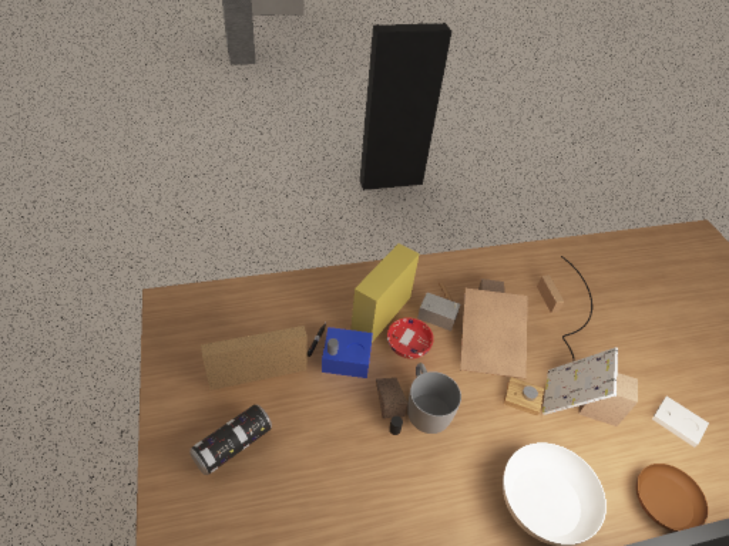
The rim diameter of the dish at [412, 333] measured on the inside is 8.9 centimetres.
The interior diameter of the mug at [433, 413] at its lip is 8.7 centimetres.
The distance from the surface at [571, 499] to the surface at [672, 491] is 18.5 centimetres.
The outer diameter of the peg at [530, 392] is 2.8 centimetres.
